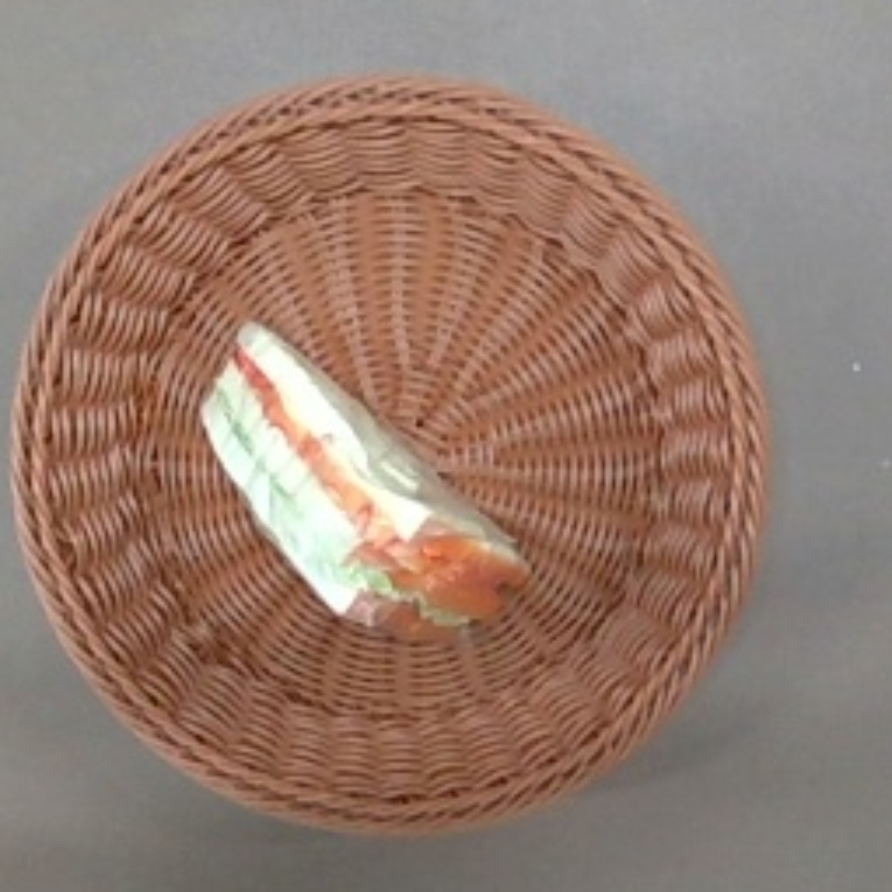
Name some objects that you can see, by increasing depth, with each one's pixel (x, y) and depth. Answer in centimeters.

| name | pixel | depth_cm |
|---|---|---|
| wrapped sandwich | [362, 519] | 46.3 |
| brown wicker basket | [487, 274] | 55.7 |

